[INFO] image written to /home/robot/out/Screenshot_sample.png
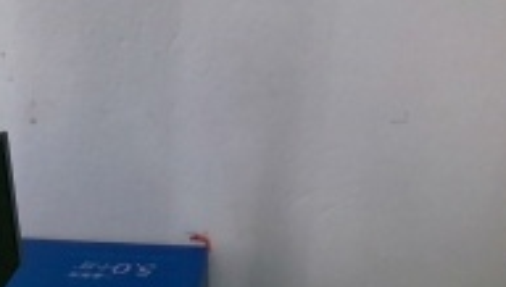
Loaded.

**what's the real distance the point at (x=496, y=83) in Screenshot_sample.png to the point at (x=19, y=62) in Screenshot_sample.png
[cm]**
20.5 centimeters.

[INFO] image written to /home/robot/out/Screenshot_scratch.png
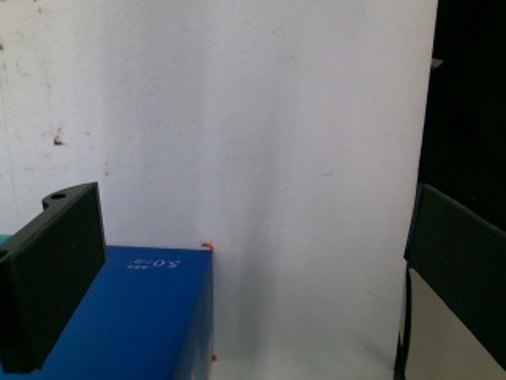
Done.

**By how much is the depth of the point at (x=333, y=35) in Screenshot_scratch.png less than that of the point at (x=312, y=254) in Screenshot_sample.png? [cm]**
3.4 centimeters.

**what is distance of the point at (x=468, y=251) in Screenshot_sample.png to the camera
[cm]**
26.0 centimeters.

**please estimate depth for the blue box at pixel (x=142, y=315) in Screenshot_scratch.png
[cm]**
17.2 centimeters.

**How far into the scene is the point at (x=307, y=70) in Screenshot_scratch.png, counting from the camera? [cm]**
23.3 centimeters.

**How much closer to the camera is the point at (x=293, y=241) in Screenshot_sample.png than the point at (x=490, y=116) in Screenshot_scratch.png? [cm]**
7.3 centimeters.

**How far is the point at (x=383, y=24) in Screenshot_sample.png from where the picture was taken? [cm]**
24.0 centimeters.

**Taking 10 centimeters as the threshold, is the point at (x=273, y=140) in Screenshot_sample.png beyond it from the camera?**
Yes.

